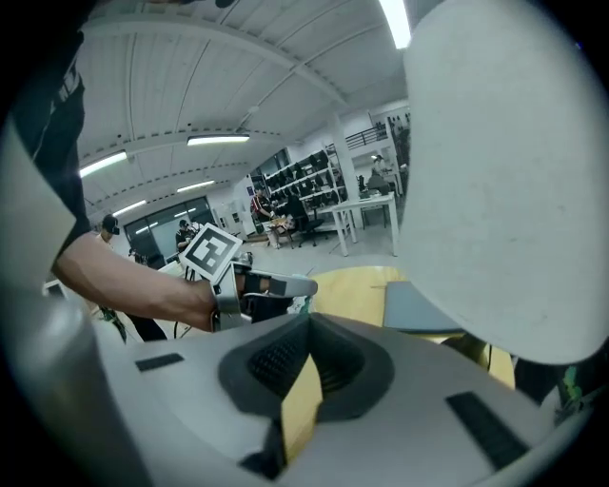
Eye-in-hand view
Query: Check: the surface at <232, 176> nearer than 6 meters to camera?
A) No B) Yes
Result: B)
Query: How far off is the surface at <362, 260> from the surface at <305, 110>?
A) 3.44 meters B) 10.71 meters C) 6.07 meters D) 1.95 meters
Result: A)
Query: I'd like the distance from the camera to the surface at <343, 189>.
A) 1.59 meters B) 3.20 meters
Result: B)
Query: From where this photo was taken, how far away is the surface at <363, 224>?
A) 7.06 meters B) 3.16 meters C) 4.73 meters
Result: B)
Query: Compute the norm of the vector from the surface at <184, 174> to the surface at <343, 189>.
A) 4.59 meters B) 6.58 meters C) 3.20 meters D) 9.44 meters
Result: A)
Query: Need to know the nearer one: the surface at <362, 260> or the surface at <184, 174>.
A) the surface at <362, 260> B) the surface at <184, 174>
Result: A)
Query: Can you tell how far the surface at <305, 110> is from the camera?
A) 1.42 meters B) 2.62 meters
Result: B)
